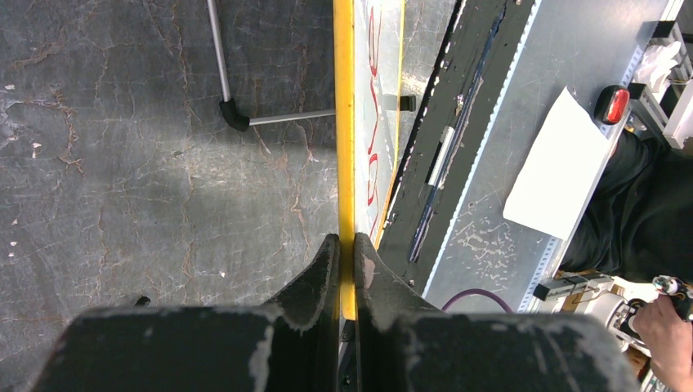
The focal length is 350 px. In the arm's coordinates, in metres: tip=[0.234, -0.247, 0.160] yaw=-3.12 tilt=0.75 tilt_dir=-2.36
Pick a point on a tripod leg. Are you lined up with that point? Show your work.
Tripod leg: pixel (232, 115)
Going straight down, the gripper lands at: (235, 158)
Offset right in the image ~ 0.002 m
Offset up in the image ~ 0.033 m
Image right, in the arm's axes = (cos(yaw), sin(yaw)) = (cos(-3.12), sin(-3.12)) = (-1.000, -0.022)
Image up, in the arm's axes = (-sin(yaw), cos(yaw)) = (0.022, -1.000)
Move = offset right * image right + offset up * image up = 0.002 * (-1.000, -0.022) + 0.033 * (0.022, -1.000) = (-0.001, -0.033) m
Target = tip + move = (0.234, -0.247) + (-0.001, -0.033) = (0.233, -0.280) m
Distance to move = sqrt((-0.001)**2 + (-0.033)**2) = 0.033 m
Lined up (within 0.02 m)? 0.033 >= 0.02, so no
